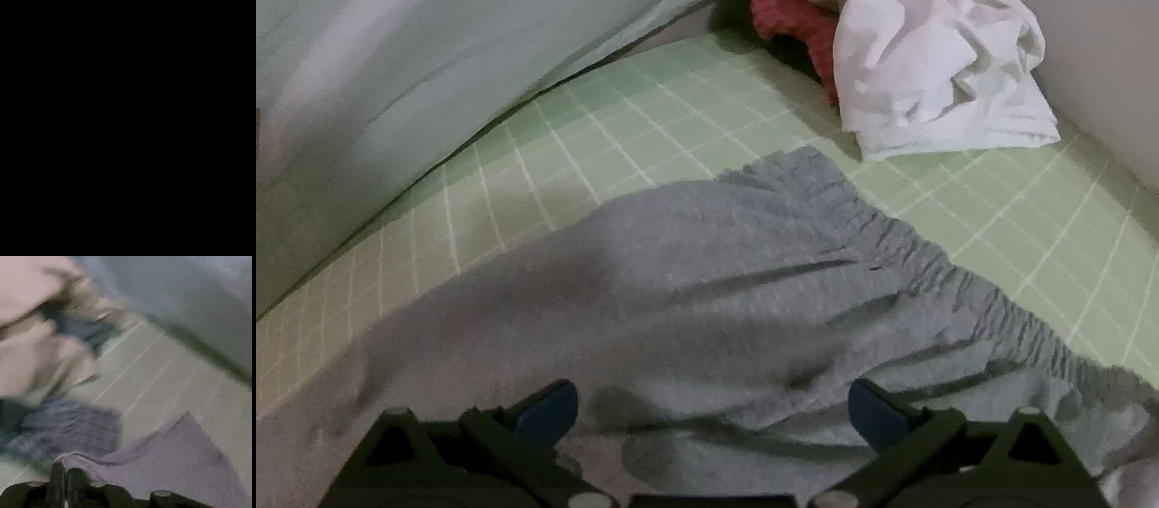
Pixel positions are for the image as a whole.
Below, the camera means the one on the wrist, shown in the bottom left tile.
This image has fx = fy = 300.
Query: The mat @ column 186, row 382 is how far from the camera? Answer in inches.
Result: 14.7 inches
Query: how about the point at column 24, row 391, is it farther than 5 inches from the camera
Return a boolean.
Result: true
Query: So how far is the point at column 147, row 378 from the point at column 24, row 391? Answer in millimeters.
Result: 156 millimeters
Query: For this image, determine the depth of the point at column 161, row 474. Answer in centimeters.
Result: 27.8 centimeters
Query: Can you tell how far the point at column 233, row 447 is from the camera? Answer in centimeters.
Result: 31.7 centimeters
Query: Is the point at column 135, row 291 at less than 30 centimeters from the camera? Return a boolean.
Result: false
